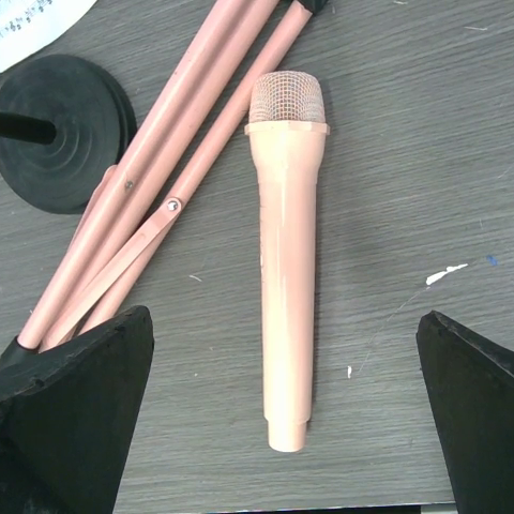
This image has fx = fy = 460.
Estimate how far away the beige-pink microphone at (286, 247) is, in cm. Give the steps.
Actual span ≈ 23.0 cm
Edges: (286, 72), (286, 451)
Span in the image = 451 - 72 = 379 px
Depth = focal length * actual span / span in the image = 460 * 23.0 / 379 = 27.9 cm
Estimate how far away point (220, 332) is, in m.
0.327
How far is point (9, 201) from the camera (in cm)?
35.5
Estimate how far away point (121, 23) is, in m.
0.319
